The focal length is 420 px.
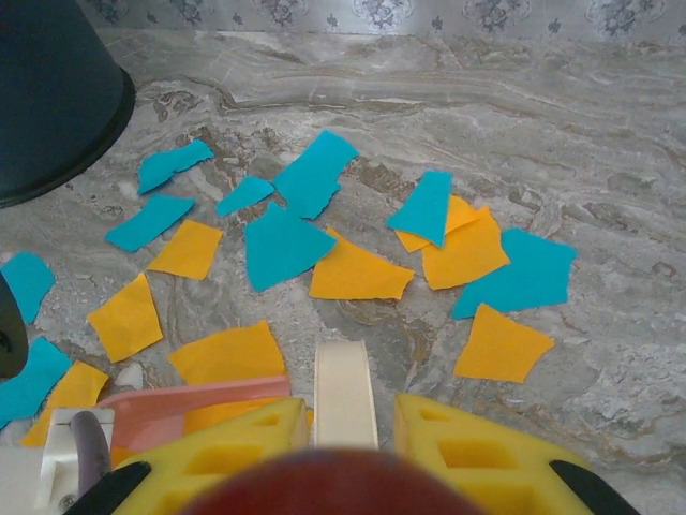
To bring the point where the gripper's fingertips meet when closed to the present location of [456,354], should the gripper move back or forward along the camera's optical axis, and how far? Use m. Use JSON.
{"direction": "forward", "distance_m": 0.179}

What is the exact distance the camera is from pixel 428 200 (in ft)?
1.104

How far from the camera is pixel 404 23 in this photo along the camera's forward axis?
450 millimetres

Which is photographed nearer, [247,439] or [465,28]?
[247,439]

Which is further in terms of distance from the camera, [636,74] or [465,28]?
[465,28]

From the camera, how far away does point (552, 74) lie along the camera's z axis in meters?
0.401

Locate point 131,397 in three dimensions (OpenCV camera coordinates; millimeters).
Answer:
(-126, 82, 245)

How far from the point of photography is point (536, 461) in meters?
0.062

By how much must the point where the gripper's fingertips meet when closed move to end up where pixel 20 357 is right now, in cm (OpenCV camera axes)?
(-8.7, -0.9, 1.7)

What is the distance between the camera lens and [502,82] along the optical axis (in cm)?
40.4

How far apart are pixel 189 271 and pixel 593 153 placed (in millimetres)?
344

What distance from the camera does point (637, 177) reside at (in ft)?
1.079

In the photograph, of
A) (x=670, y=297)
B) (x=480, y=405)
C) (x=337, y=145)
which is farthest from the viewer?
(x=337, y=145)

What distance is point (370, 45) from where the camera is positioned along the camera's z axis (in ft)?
1.502

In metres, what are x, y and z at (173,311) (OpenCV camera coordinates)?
(-0.128, 0.040, 0.312)

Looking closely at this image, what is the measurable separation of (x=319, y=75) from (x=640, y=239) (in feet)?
1.085

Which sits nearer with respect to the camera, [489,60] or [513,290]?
[513,290]

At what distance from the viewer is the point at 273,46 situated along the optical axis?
478mm

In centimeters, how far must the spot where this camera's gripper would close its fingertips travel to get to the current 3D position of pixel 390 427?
17.6

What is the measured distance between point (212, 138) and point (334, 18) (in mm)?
199

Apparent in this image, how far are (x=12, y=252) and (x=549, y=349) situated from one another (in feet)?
1.424

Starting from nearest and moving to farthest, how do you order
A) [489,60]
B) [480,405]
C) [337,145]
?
[480,405] < [337,145] < [489,60]

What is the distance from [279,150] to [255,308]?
159 millimetres

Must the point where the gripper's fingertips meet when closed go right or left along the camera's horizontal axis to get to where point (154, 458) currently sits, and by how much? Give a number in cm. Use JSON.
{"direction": "left", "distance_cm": 3.1}

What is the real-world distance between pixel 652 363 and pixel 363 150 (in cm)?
26.5

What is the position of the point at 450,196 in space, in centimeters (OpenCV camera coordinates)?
(8.5, -4.9, 33.6)

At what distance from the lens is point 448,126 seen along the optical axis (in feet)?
1.249
